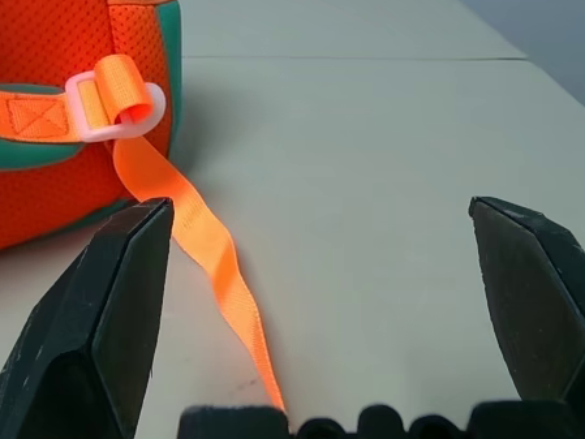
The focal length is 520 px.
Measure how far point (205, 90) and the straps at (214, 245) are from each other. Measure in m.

Approx. 0.197 meters

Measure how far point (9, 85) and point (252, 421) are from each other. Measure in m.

Approx. 0.194 meters

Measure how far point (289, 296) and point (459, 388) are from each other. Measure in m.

Approx. 0.083 meters

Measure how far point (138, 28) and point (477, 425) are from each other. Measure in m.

Approx. 0.227 meters

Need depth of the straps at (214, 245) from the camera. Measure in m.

Approx. 0.247 meters

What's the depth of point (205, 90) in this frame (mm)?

Approx. 403 millimeters

